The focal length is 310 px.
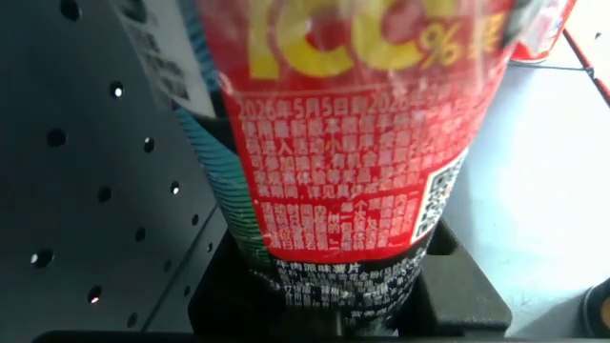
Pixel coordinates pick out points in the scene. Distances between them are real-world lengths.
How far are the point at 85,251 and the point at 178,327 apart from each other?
0.084m

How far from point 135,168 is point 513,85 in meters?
0.399

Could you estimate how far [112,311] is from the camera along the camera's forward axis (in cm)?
13.0

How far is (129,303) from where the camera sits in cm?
13.9

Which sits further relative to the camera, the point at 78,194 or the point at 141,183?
the point at 141,183

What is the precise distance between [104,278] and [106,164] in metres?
0.046

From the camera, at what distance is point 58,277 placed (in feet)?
0.345

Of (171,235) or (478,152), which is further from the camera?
(478,152)

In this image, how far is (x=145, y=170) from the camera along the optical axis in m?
0.138

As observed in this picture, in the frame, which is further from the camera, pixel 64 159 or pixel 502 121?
pixel 502 121

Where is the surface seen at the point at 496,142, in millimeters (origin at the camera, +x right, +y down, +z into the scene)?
(179, -30, 292)

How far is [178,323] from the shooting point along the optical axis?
0.578 ft

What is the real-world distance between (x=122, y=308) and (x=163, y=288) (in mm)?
26

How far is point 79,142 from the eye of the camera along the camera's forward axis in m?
0.106

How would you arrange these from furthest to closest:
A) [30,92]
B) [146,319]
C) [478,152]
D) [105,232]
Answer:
[478,152] → [146,319] → [105,232] → [30,92]

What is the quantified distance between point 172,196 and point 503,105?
341 millimetres

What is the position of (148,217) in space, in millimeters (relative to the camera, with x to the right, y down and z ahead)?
(-72, 20, 143)

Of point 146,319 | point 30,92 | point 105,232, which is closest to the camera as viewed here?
point 30,92

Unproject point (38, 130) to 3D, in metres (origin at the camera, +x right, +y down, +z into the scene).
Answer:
(-0.080, -0.013, 0.093)

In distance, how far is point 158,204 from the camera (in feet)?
0.488

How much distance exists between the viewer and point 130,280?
0.137 meters

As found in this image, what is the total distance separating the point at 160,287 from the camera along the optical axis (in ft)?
0.518
